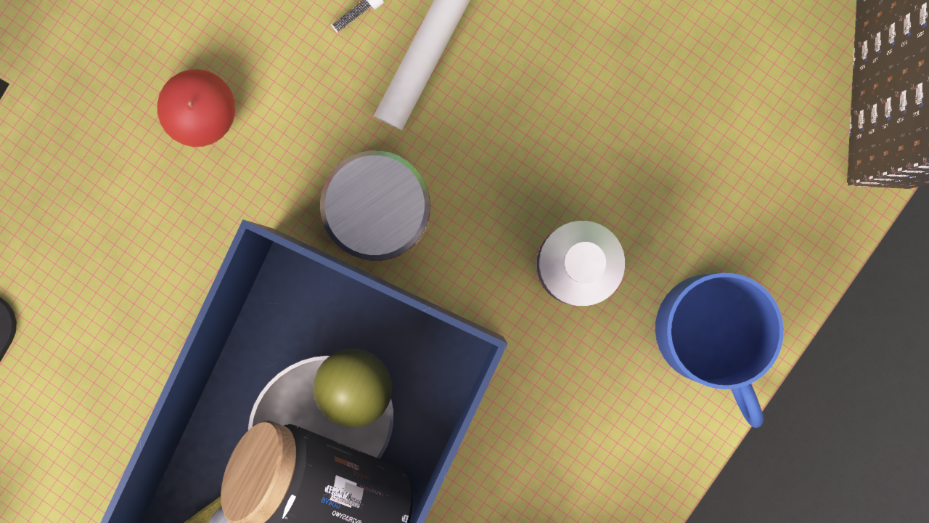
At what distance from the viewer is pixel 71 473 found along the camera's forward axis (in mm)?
1669

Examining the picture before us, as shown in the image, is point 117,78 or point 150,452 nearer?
point 150,452

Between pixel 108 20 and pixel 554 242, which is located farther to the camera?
pixel 108 20

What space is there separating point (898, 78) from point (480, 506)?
18.49 inches

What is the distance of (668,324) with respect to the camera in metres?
1.56

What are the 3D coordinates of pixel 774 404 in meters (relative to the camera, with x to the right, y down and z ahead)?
(0.348, 0.161, 2.389)

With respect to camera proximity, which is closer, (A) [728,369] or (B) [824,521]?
(A) [728,369]

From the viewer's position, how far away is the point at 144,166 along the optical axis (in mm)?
1672

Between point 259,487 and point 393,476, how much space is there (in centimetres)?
10.7

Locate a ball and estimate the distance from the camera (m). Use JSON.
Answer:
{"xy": [352, 388], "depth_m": 1.544}

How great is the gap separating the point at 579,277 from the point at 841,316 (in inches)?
36.40

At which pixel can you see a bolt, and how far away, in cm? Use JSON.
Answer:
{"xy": [355, 13], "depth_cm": 166.2}

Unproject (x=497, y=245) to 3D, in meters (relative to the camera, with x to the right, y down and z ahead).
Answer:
(0.026, -0.013, 1.670)

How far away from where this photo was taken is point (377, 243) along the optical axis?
1.64 m

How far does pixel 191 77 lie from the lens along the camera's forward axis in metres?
1.62

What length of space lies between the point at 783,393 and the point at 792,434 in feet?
0.15

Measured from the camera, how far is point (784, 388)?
2390 mm

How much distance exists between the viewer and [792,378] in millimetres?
2390

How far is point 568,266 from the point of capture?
153.3cm
